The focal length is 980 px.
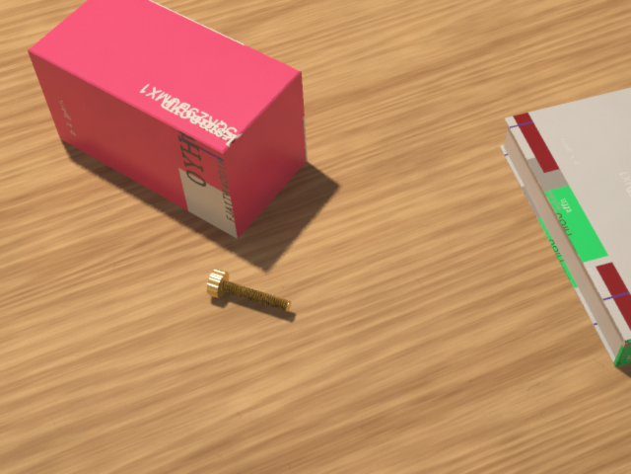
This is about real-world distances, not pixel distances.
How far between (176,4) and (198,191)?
0.596 feet

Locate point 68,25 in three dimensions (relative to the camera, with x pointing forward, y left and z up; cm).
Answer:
(52.8, 13.3, 11.4)

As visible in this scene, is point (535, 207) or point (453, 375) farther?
point (535, 207)

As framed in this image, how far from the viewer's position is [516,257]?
517mm

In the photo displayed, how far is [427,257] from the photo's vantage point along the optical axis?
0.52 meters

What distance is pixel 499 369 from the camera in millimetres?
479

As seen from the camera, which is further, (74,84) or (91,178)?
(91,178)

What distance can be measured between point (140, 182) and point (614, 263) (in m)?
0.26

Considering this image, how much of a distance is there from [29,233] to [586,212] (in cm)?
29.7

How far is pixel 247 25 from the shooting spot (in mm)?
628

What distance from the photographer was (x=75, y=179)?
0.56m

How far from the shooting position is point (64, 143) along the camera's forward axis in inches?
22.62

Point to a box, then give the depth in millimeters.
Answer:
[175,107], 490 millimeters

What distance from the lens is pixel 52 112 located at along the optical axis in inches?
21.87

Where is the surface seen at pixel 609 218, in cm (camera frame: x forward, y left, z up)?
(49.9, -14.9, 0.9)

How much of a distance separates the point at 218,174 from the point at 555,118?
19.0 cm

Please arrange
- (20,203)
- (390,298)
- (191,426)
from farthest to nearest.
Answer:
(20,203), (390,298), (191,426)

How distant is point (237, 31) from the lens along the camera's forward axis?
0.62 meters
